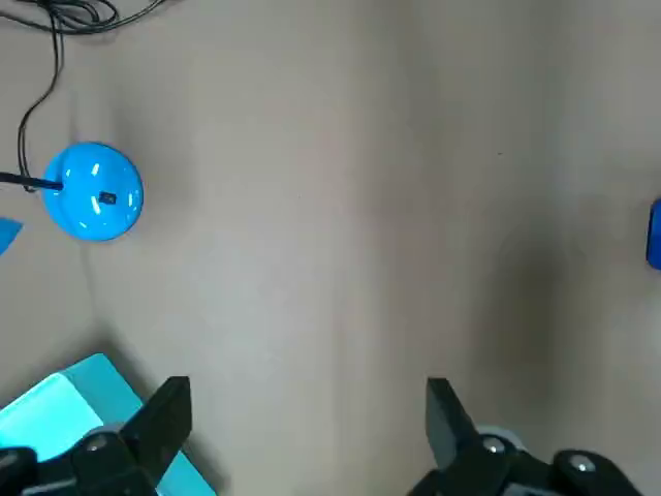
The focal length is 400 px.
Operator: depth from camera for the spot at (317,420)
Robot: 63.5 cm
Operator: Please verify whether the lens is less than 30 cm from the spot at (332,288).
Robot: No
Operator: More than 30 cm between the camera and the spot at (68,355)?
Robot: Yes
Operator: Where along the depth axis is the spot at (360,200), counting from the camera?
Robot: 59.1 cm
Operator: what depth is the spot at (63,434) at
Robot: 57.2 cm
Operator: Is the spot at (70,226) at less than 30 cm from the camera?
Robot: No
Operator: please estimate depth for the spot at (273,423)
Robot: 63.5 cm
